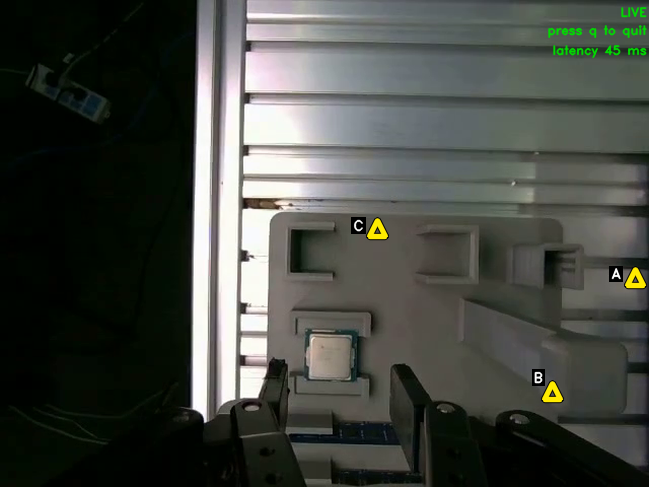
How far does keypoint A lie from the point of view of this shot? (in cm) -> 30.0 cm
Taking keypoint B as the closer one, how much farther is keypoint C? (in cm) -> 13.6 cm
